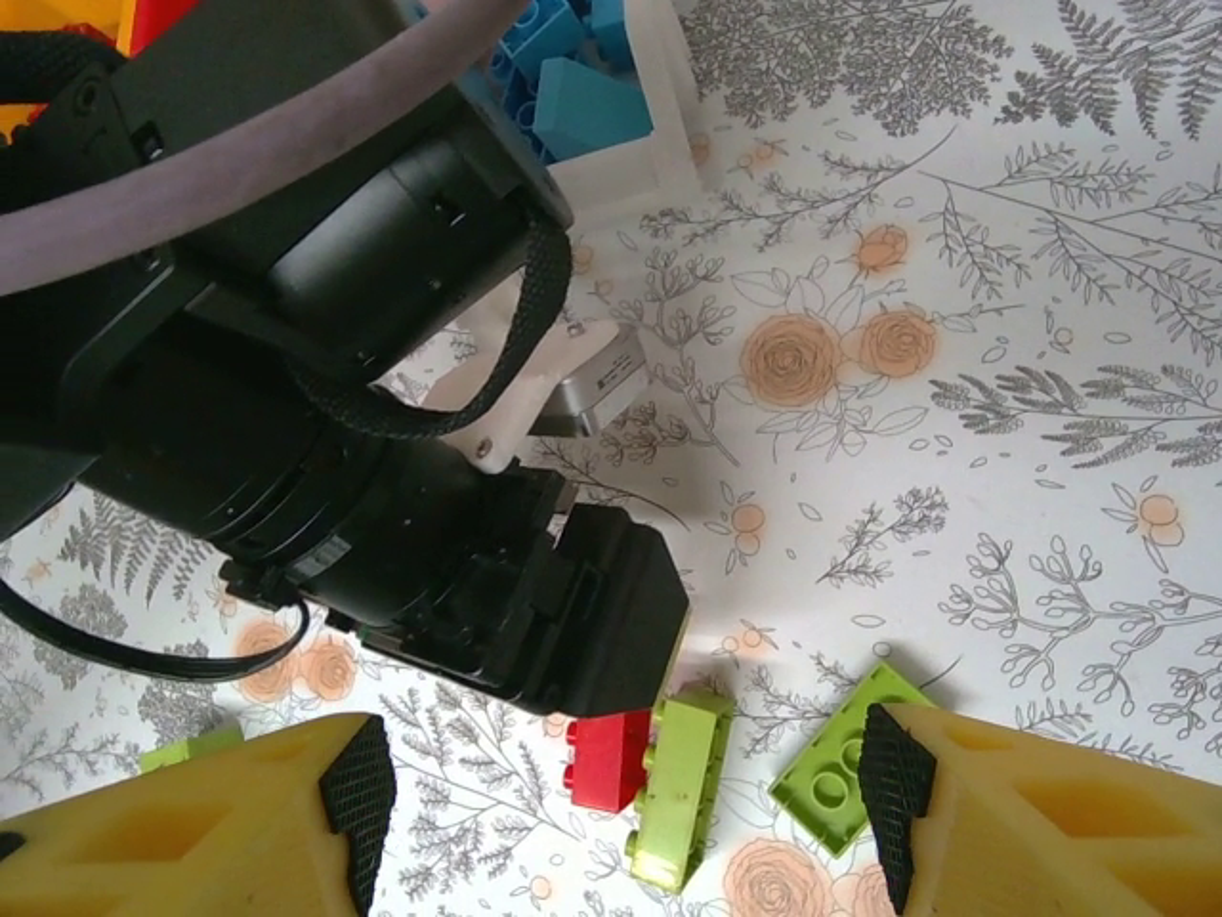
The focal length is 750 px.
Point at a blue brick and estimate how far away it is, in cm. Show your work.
Pixel: (587, 113)
Edge pixels: (593, 69), (593, 151)
Apparent size = 151 - 69 = 82 px
Actual size ≈ 3.5 cm
Depth = focal length * actual size / apparent size = 750 * 3.5 / 82 = 32.0 cm
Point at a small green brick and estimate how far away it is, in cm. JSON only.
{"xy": [816, 791], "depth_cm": 26.5}
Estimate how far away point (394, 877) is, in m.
0.33
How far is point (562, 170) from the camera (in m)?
0.30
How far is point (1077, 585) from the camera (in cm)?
25.4
